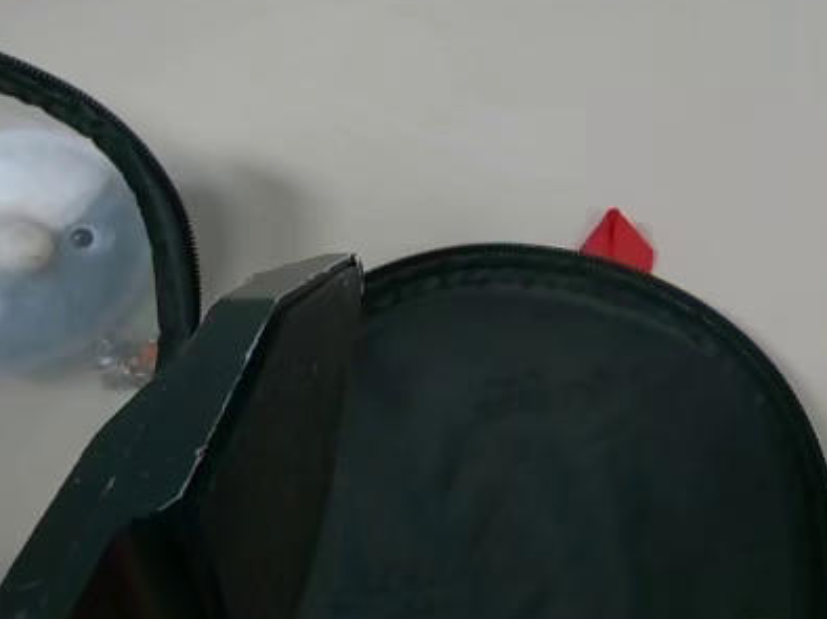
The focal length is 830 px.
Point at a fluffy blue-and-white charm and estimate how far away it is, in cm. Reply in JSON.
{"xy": [7, 246], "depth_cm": 21.1}
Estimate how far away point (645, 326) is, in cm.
23.6
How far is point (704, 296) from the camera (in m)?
0.25
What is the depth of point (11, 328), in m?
0.21
